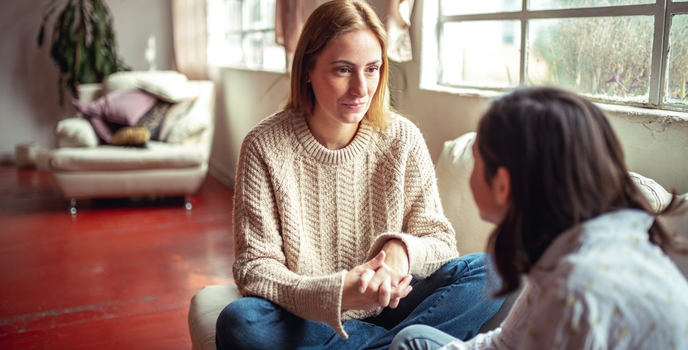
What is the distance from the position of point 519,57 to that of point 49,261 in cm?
245

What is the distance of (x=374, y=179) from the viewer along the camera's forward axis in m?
1.76

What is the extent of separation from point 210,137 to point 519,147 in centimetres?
406

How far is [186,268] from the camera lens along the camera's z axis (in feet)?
10.4

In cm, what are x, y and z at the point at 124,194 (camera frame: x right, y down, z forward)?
(-146, 13, 437)

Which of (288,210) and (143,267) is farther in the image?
(143,267)

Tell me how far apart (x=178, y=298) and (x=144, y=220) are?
1.43m

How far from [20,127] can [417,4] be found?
4924mm

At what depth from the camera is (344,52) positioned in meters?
1.62

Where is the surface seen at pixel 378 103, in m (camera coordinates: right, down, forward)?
(0.09, -0.19, 1.76)

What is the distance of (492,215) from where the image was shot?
39.0 inches

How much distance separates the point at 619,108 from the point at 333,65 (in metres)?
0.81

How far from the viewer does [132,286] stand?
2941 millimetres

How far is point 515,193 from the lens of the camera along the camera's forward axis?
0.90 metres

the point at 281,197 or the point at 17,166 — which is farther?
the point at 17,166

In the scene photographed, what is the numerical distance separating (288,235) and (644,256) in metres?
0.95

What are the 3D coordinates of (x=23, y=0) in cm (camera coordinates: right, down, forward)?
(-294, -160, 602)

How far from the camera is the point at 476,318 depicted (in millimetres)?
1605

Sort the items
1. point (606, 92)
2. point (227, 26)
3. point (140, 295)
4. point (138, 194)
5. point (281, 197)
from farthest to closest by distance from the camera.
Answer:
point (227, 26) > point (138, 194) > point (140, 295) > point (606, 92) > point (281, 197)

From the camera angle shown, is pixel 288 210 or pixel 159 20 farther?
pixel 159 20

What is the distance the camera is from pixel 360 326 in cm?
162

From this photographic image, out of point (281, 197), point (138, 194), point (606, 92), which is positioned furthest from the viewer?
point (138, 194)

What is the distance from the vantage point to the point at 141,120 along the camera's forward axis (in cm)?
460
